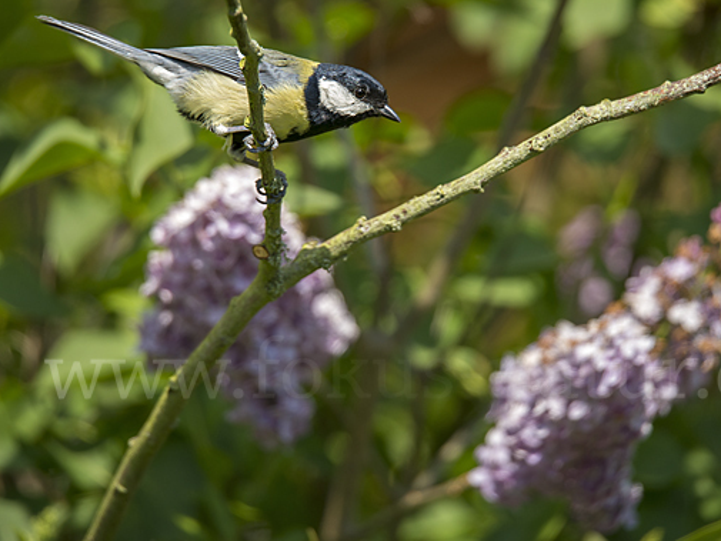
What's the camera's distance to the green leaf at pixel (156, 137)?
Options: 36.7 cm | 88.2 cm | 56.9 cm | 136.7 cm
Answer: 56.9 cm
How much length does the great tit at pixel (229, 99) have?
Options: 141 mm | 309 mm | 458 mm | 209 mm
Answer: 141 mm
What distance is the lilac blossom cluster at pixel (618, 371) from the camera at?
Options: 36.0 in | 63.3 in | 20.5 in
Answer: 20.5 in
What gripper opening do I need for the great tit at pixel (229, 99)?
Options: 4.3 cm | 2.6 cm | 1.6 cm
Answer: 4.3 cm
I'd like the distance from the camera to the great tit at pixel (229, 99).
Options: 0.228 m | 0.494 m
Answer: 0.494 m
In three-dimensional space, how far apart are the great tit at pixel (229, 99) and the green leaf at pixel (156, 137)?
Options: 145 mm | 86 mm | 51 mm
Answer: 86 mm
